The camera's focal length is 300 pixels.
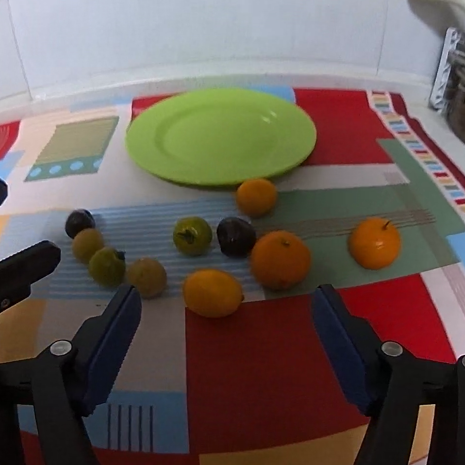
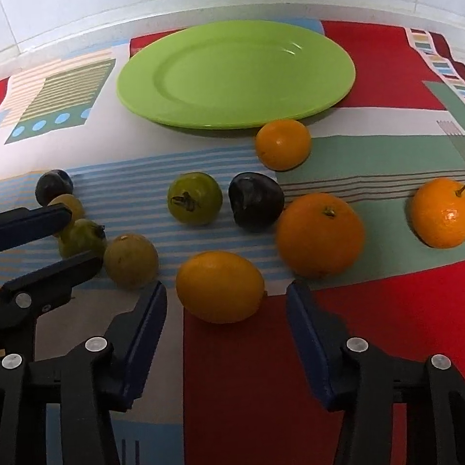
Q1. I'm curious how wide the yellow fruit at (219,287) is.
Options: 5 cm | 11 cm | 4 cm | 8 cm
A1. 4 cm

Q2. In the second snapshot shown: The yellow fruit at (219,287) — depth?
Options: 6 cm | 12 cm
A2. 12 cm

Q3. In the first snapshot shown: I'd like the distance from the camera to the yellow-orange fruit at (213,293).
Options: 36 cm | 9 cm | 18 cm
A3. 18 cm

